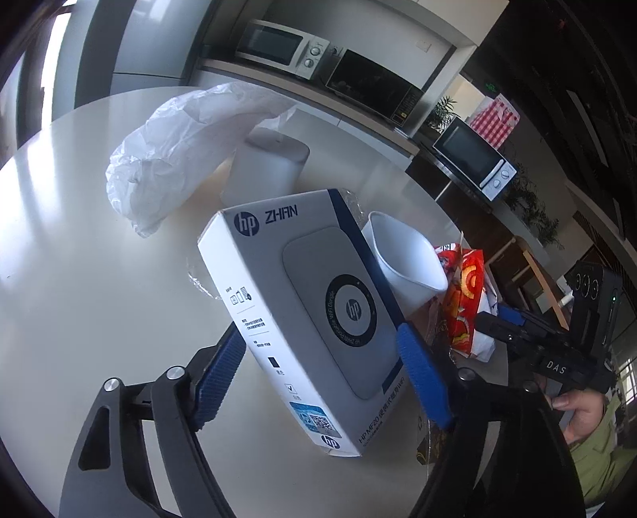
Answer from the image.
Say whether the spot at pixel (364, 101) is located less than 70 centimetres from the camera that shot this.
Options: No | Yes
No
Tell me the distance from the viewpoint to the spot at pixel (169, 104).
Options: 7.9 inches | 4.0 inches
4.0 inches
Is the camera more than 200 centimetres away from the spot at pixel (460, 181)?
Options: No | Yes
No
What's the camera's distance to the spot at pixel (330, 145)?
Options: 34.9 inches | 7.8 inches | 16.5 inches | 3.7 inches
16.5 inches
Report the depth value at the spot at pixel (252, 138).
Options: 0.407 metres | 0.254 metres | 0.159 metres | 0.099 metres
0.159 metres
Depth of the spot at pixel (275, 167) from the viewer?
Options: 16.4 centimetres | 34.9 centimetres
16.4 centimetres
